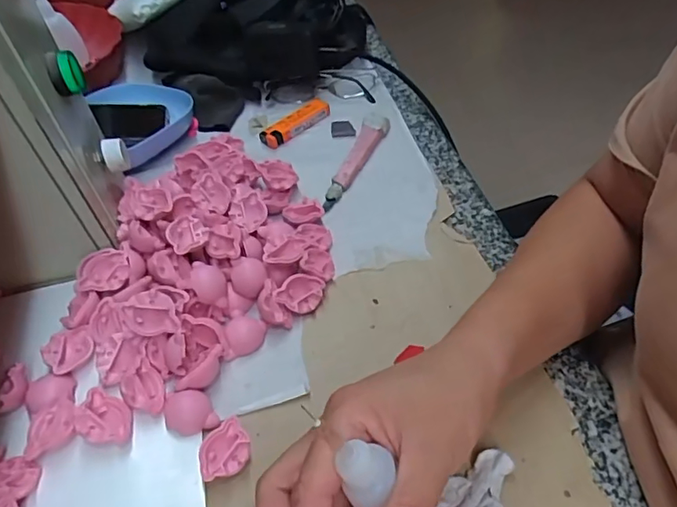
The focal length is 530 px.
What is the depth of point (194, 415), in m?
0.329
